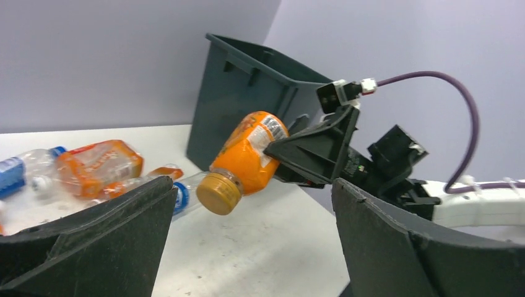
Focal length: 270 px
I need to move sideways to line up with the orange bottle at pixel 243,168, and the move is 1.2 centimeters left.
The approach depth from the fingertips to the orange bottle at pixel 243,168 is about 6.7 centimeters.
